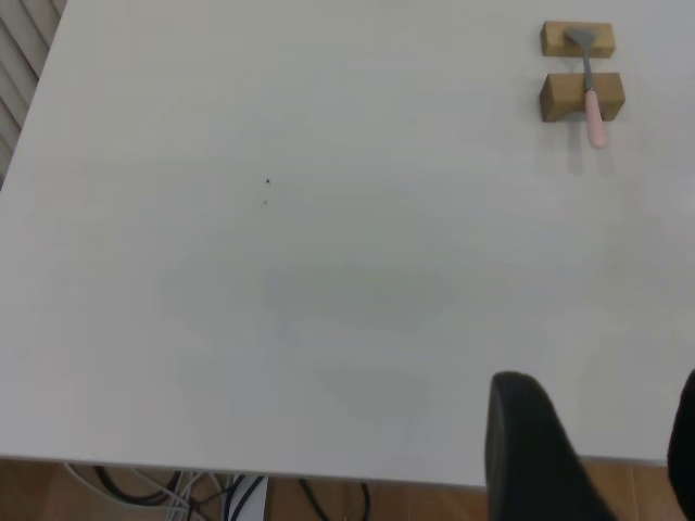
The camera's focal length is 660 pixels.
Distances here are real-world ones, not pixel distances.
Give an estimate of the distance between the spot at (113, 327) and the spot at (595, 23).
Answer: About 0.494 metres.
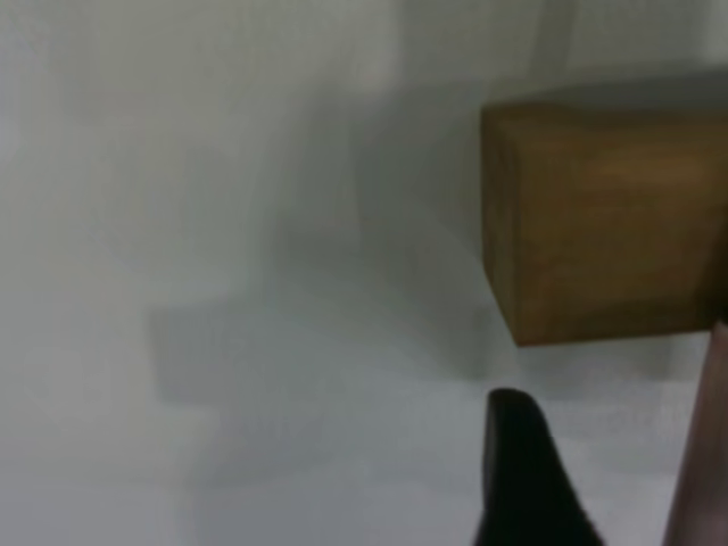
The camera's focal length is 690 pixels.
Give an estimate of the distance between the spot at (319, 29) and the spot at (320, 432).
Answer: About 0.086 metres.
